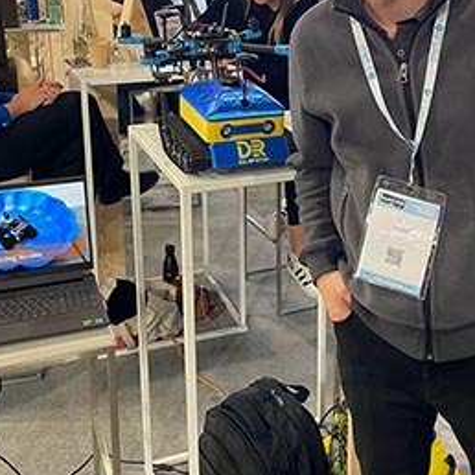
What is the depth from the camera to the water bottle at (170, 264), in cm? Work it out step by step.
Edge pixels: (171, 243), (171, 284)
Real size across the view ≈ 15.1 cm
Size in the image = 284 - 243 = 41 px
Focal length ≈ 780 px
Distance = focal length · real size / size in the image = 780 · 15.1 / 41 = 287.3 cm
